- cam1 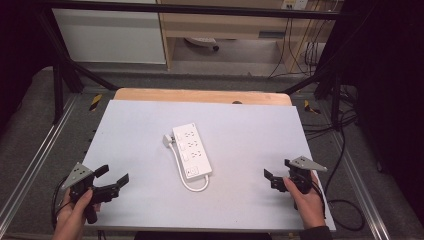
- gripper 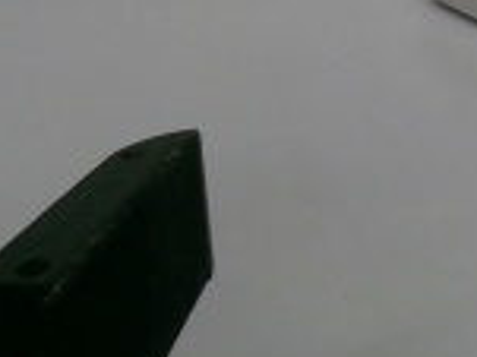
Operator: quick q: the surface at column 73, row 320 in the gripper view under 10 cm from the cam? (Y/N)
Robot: Y.
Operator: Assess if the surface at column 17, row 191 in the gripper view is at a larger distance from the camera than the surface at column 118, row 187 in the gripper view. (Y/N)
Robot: Y.
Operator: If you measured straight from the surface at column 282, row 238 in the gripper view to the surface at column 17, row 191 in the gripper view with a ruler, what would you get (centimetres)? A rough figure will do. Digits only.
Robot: 8
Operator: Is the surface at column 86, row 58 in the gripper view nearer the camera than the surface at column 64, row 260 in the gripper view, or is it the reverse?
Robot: surface at column 64, row 260 in the gripper view
